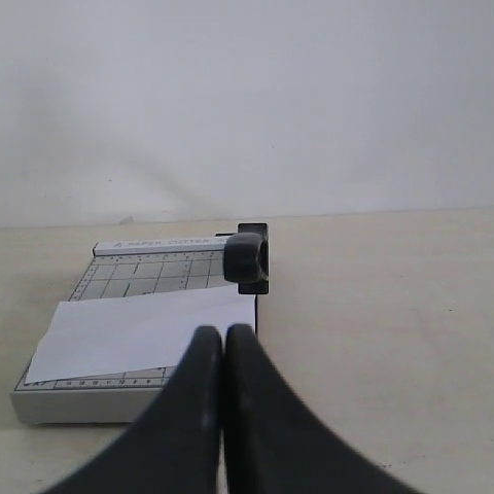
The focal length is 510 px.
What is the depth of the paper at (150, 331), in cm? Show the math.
True size ~ 18.2 cm
Endpoints: (39, 343), (254, 321)
Apparent size = sqrt((254 - 39)**2 + (343 - 321)**2) = 216 px
Depth = focal length * true size / apparent size = 510 * 18.2 / 216 = 43.0 cm
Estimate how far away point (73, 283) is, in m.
0.589
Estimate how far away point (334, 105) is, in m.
0.617
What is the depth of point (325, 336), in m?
0.461
